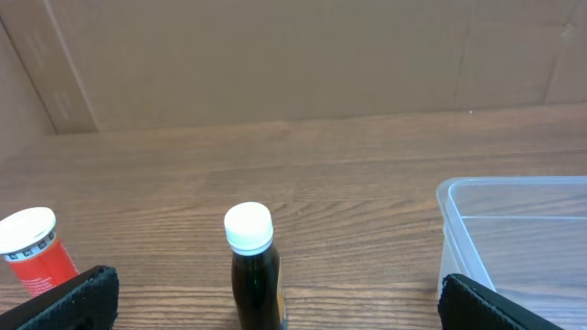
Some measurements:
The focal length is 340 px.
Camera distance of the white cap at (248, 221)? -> The depth is 8.2 inches.
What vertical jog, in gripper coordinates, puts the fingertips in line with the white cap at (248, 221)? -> It's 2.0 inches down.
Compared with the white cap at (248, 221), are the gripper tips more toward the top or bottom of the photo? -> The gripper tips are nearer the bottom of the photo than the white cap at (248, 221).
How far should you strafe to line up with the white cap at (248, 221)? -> Best guess: 0.7 inches left.
